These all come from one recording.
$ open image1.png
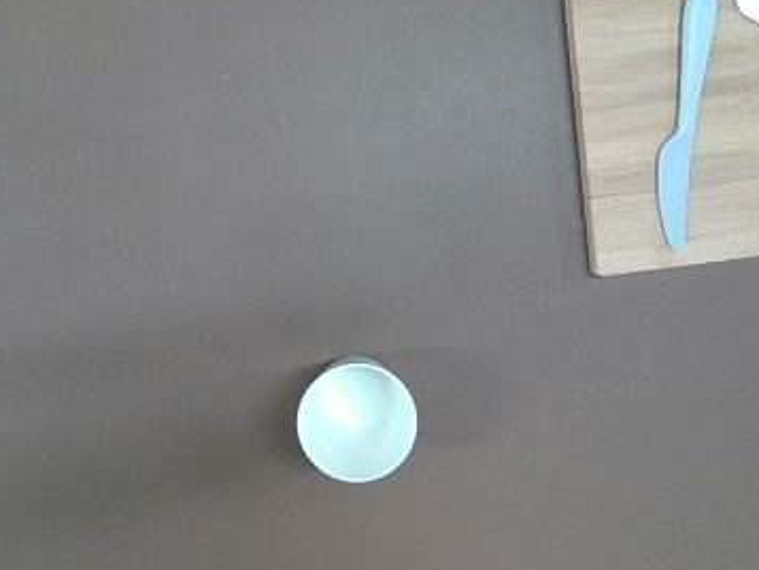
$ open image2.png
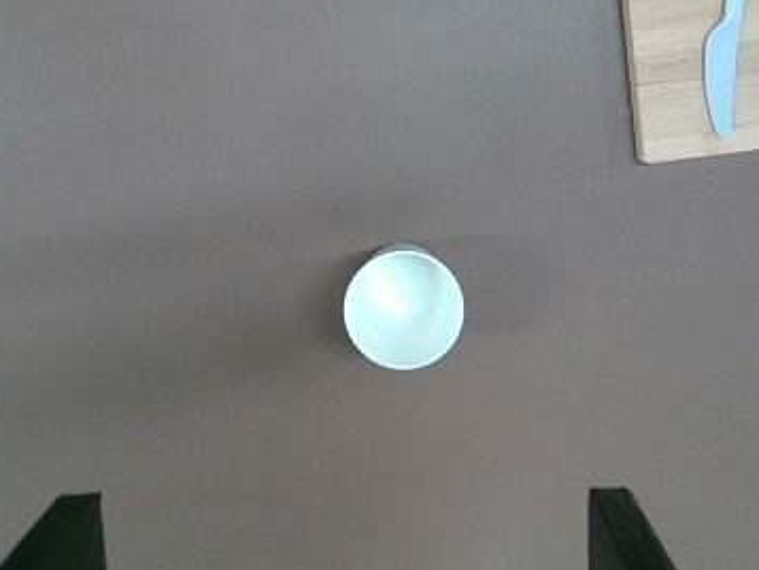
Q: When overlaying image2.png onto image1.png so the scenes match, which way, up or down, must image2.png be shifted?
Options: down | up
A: down
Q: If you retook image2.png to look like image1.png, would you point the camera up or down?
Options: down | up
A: up
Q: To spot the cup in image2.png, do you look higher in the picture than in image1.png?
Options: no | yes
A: yes
